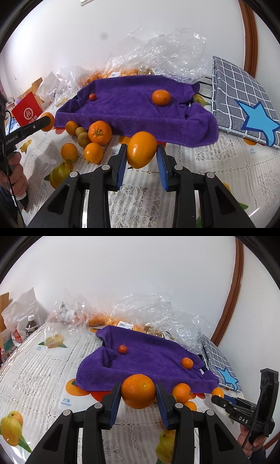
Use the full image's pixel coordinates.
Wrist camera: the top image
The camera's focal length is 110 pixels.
Q: Camera distance of point x=209, y=101 (millimetres)? Number only.
A: 247
Q: What distance separates point x=138, y=196 from the camera (millimetres)? Number only.
A: 110
Q: Which is closer: point x=200, y=187, point x=157, y=200?
A: point x=200, y=187
Q: Which is nearer to the camera, would you say: point x=184, y=100 or point x=111, y=53?
A: point x=184, y=100
Q: Between point x=200, y=187 and point x=157, y=200, what's the distance (millimetres)? Number only.
A: 68
